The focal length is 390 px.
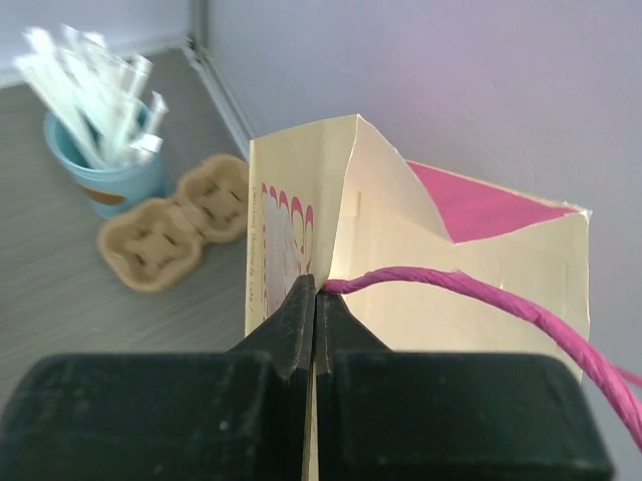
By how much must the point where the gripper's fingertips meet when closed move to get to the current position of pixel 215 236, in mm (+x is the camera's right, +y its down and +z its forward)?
(-137, -22, 364)

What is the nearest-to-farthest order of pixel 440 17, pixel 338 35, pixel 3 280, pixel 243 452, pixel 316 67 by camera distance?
1. pixel 243 452
2. pixel 440 17
3. pixel 338 35
4. pixel 316 67
5. pixel 3 280

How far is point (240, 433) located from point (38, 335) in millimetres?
574

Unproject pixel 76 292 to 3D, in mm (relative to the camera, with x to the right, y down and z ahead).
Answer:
(-319, 68, 506)

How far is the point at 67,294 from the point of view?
0.502m

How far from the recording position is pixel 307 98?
47.3cm

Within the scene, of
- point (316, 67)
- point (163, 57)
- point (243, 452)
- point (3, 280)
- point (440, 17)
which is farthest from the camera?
point (163, 57)

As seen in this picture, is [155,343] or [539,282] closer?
[539,282]

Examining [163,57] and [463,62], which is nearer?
[463,62]

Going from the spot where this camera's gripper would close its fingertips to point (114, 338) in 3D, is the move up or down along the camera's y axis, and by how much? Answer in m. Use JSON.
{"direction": "down", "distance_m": 0.108}

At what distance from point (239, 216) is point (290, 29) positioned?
24.3 centimetres

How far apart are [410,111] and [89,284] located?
1.488 ft

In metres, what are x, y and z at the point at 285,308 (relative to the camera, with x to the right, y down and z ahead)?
(-0.010, 0.019, 0.108)

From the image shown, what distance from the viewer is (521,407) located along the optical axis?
3.2 centimetres

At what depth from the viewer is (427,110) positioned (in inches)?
12.76

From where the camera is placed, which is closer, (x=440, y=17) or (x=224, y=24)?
(x=440, y=17)

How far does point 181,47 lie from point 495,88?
0.590 meters

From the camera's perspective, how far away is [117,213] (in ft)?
1.685

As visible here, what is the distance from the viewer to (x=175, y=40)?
668mm

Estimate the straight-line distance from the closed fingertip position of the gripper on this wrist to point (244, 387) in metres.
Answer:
0.116

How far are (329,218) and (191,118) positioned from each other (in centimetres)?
56.7

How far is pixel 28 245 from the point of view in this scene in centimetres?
50.7

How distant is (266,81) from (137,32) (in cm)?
26.4

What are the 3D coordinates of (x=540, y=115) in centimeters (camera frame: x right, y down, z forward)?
(14.0, -8.0, 25.1)

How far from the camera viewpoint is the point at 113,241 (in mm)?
482

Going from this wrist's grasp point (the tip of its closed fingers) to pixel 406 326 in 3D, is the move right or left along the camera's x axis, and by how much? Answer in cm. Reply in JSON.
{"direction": "right", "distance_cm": 5.8}

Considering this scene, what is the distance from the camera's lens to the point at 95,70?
408 millimetres
